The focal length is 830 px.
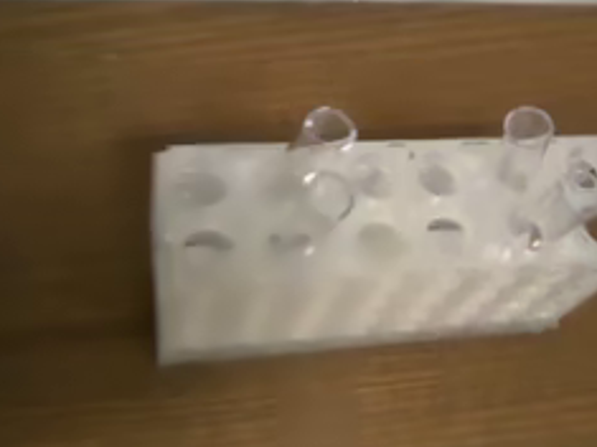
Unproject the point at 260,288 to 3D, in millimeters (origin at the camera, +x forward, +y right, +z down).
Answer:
(302, -13, 23)

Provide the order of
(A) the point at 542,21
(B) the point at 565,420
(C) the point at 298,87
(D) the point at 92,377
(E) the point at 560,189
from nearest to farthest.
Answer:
(E) the point at 560,189 < (D) the point at 92,377 < (B) the point at 565,420 < (C) the point at 298,87 < (A) the point at 542,21

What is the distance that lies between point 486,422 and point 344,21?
222 mm

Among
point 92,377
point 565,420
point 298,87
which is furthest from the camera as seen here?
point 298,87

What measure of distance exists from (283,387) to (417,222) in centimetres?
10.4

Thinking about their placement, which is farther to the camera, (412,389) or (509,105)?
(509,105)

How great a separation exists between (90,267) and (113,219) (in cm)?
2.5

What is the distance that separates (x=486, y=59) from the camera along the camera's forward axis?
0.45 metres

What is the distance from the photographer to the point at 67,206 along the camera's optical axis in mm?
375

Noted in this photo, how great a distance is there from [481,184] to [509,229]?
0.067ft

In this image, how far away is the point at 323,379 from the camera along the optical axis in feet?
1.19

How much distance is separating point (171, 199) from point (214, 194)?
15 mm

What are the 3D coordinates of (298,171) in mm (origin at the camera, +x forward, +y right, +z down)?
(300, 1, -19)

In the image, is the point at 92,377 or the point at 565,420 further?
the point at 565,420

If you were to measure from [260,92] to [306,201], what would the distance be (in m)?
0.13

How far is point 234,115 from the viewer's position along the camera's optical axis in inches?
16.05

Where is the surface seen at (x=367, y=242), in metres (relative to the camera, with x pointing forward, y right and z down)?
(0.297, 0.025, 0.007)

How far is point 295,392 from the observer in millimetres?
358

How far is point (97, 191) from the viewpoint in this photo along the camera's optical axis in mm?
381

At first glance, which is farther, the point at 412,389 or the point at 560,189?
the point at 412,389

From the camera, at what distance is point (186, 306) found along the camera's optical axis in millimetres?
313

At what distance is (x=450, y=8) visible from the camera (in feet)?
1.52

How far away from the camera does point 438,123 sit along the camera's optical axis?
428 millimetres
